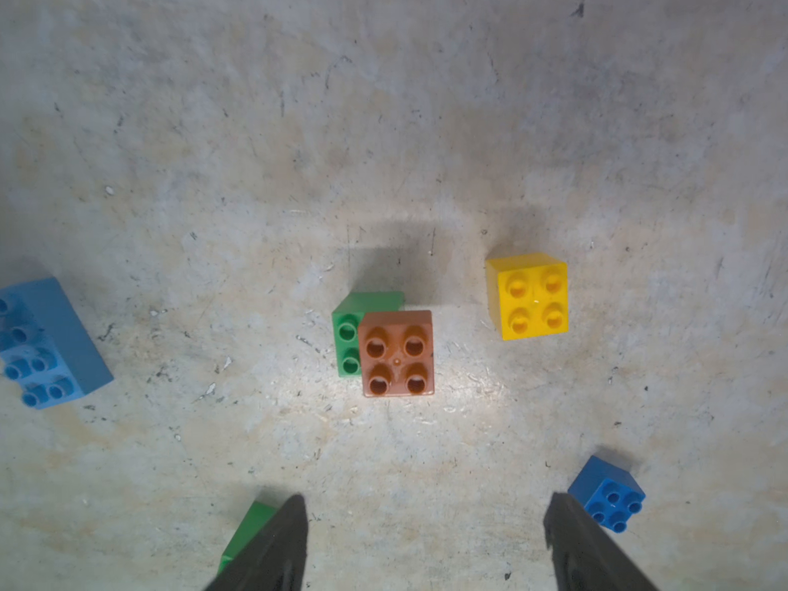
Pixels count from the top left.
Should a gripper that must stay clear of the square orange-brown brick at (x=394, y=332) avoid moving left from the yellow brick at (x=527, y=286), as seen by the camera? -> Yes.
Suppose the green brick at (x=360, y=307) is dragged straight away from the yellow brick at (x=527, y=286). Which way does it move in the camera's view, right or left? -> Left.
